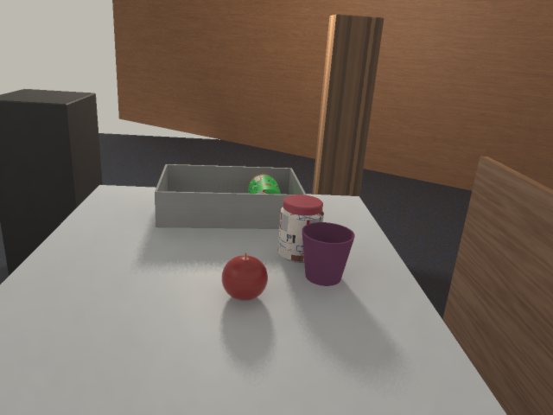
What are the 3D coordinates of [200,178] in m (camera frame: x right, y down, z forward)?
(-0.180, -0.069, 1.083)

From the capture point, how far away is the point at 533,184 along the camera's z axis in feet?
3.104

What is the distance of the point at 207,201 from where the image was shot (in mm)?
900

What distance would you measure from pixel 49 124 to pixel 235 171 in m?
1.108

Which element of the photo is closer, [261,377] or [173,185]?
[261,377]

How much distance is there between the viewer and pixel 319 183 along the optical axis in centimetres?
235.1

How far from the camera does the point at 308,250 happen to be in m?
0.721

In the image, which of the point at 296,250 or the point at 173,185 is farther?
the point at 173,185

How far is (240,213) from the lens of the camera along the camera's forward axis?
91.7 centimetres

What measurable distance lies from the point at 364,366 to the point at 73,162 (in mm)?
1677

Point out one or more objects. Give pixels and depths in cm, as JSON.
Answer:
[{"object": "cup", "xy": [325, 255], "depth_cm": 70.6}, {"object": "jar", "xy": [295, 221], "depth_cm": 77.3}]

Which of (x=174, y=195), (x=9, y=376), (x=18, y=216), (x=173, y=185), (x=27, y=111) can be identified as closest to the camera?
(x=9, y=376)

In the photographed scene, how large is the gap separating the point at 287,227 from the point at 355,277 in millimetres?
143

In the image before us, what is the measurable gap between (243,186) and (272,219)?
0.663 feet

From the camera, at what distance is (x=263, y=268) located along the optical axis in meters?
0.669

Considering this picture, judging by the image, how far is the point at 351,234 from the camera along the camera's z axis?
0.742m

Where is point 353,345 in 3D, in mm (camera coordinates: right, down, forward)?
(101, 181, 596)

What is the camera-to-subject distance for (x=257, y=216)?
0.924 metres
